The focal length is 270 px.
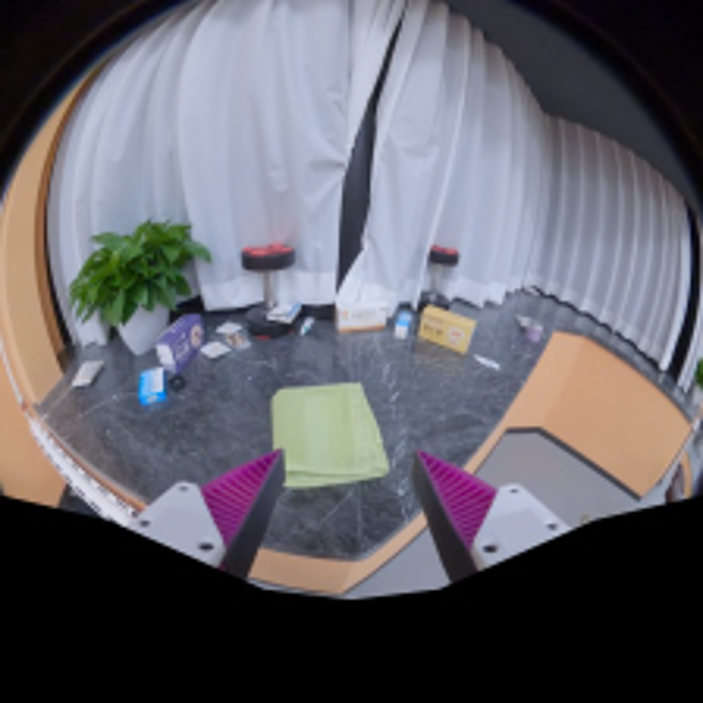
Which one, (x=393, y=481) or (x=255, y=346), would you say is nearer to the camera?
(x=393, y=481)

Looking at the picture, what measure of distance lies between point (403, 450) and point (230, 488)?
45.0cm

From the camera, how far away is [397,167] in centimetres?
68.0

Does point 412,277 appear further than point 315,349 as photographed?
Yes

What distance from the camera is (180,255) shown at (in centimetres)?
65.9

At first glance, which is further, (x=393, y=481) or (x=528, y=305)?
(x=528, y=305)

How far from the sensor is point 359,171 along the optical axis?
70.2 cm

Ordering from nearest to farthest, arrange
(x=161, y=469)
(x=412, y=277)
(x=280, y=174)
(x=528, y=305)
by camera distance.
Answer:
(x=161, y=469) < (x=280, y=174) < (x=412, y=277) < (x=528, y=305)

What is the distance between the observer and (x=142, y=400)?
510 millimetres

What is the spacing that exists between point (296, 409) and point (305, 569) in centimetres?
35.6

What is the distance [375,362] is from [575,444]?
192.2 centimetres

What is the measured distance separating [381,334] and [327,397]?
40.1 cm

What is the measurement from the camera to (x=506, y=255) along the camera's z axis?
43.80 inches

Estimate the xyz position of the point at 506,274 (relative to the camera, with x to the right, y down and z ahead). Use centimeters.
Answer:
(77.3, -37.9, 117.9)

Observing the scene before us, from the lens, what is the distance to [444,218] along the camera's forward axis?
0.955 metres

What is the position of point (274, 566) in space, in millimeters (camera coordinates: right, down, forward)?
(-161, 450, 418)

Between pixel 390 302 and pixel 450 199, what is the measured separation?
493mm

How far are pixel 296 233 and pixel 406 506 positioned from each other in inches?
29.58

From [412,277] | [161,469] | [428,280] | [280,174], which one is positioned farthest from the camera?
[428,280]

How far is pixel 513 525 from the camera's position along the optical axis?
0.230 ft

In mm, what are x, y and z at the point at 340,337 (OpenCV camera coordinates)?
(-36, -41, 860)

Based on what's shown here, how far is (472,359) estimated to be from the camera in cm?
81.5

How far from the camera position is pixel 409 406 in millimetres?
616
